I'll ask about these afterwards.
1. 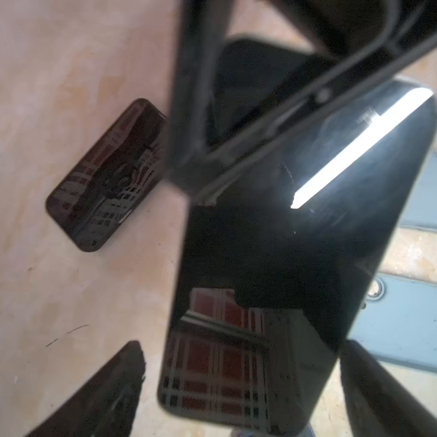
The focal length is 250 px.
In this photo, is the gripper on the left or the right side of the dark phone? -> right
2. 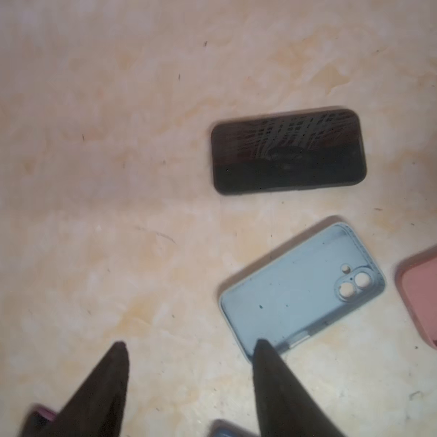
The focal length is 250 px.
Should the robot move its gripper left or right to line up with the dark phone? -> right
